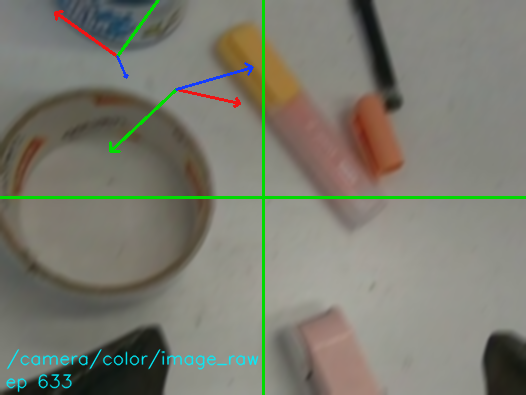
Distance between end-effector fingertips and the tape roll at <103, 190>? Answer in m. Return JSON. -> {"result_m": 0.170}
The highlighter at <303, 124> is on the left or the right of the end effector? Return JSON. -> {"result": "left"}
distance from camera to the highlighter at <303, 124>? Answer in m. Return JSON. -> {"result_m": 0.292}
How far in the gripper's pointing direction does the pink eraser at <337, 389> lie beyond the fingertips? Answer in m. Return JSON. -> {"result_m": 0.045}
